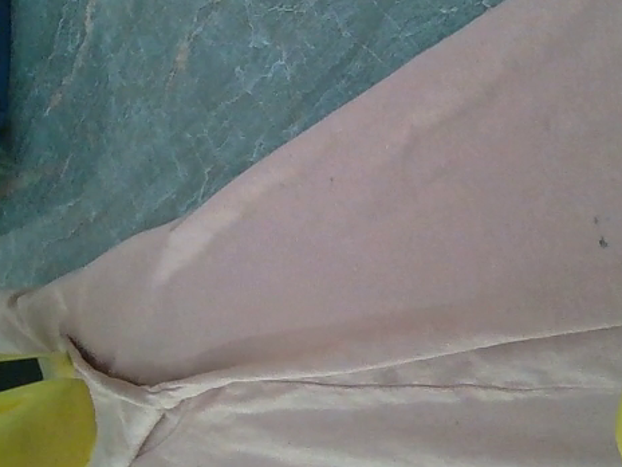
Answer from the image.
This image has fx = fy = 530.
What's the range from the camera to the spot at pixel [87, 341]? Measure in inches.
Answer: ~16.8 inches.
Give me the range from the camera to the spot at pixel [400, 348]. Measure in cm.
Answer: ~24.1 centimeters.
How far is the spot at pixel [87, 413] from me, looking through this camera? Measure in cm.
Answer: ~9.9 centimeters.
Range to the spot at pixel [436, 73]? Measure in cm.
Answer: ~20.9 centimeters.
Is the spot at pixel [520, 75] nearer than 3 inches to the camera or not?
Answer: No.
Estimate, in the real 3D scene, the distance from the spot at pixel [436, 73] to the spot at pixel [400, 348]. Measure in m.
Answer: ~0.123 meters.
